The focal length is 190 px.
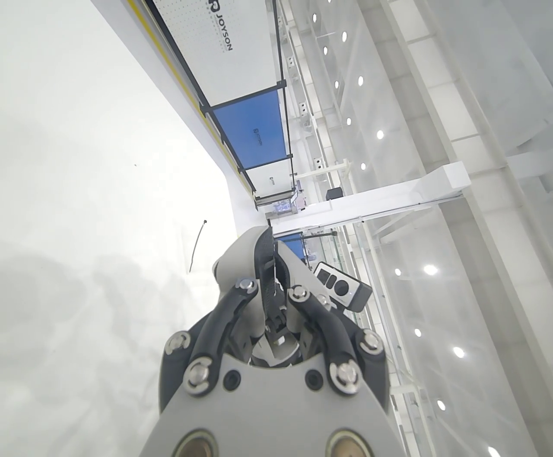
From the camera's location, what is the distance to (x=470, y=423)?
2.802 m

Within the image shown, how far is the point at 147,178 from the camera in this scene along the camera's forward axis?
30.4 cm

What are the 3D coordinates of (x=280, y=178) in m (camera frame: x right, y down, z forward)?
(0.191, -0.787, 2.990)

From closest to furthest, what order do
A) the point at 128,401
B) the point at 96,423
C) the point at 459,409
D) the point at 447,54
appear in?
the point at 96,423 < the point at 128,401 < the point at 447,54 < the point at 459,409

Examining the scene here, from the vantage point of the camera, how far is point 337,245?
15.188ft

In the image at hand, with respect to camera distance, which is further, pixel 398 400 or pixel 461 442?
pixel 398 400

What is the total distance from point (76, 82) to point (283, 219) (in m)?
3.205

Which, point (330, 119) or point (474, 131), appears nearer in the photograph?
point (474, 131)

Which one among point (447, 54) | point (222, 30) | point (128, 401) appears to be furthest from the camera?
point (447, 54)

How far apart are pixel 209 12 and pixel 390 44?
333.2 centimetres

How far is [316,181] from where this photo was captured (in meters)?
4.371

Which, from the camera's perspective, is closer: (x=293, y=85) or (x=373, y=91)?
(x=373, y=91)

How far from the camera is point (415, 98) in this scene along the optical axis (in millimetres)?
2822

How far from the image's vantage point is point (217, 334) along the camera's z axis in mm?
71

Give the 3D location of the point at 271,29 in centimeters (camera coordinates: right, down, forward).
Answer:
(2.1, -135.1, 130.2)

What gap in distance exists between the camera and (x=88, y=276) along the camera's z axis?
0.190m

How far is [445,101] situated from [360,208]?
1611mm

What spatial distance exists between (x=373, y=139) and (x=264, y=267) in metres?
4.463

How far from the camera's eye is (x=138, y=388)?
217 millimetres

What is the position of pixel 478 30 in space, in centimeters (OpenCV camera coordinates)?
(235.7, -222.9, 215.3)

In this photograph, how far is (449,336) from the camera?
292.3 centimetres

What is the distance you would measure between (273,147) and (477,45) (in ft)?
8.430

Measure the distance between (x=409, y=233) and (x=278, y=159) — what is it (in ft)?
8.851
